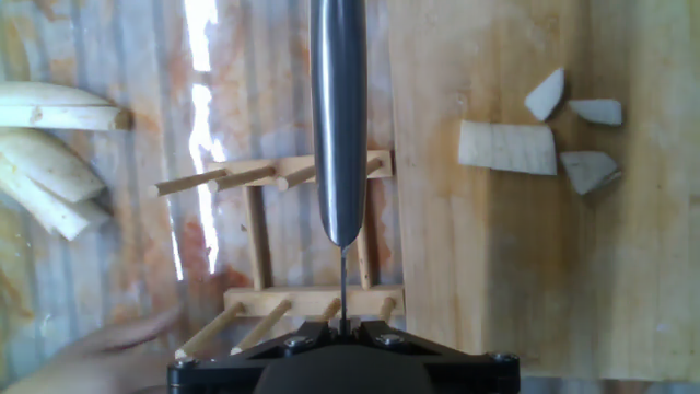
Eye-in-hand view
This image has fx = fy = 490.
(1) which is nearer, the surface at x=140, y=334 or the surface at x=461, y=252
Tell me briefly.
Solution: Going with the surface at x=461, y=252.
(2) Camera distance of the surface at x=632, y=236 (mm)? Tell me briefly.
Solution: 345 mm from the camera.
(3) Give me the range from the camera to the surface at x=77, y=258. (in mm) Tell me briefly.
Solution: Roughly 469 mm from the viewpoint.
